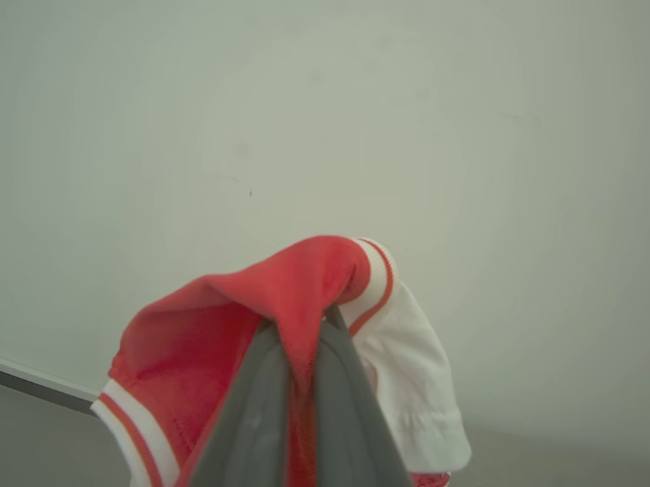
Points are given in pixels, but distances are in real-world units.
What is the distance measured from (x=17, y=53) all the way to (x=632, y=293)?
4.026ft

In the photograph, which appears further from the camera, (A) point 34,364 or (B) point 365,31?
(A) point 34,364

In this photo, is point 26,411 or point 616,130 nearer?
point 616,130

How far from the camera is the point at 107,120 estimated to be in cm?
59.8

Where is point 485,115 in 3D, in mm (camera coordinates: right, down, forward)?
(263, -211, 557)

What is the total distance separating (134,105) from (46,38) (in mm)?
203

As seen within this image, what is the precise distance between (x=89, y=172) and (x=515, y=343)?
885mm

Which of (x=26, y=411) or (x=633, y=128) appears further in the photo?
(x=26, y=411)

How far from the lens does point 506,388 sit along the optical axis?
2.090 ft

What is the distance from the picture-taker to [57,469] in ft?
1.782

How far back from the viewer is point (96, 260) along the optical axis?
0.641 metres

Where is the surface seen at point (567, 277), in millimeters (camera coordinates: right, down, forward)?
(444, 63, 597)

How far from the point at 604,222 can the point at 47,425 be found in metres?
1.158

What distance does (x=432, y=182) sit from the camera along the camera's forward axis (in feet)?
1.920

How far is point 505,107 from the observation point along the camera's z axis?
0.552 meters

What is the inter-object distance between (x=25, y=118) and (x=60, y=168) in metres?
0.114

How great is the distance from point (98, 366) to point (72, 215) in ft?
1.081

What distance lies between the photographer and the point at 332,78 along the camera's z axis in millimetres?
567

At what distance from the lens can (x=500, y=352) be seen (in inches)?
24.70

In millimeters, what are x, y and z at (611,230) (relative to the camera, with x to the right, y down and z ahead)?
(506, -24, 577)

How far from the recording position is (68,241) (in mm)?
638
